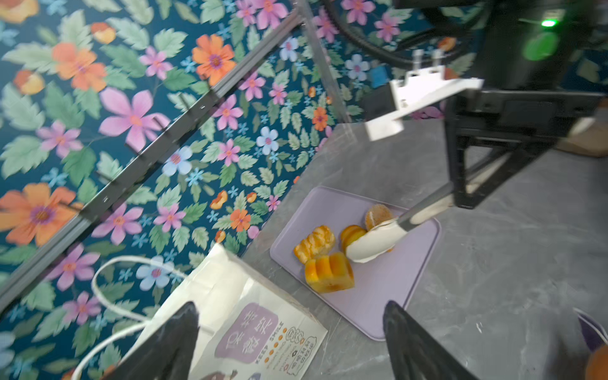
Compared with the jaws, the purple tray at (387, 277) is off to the right.
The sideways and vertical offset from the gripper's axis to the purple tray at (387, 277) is 0.203 m to the right and 0.258 m down.
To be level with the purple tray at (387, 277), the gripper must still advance 0.255 m.
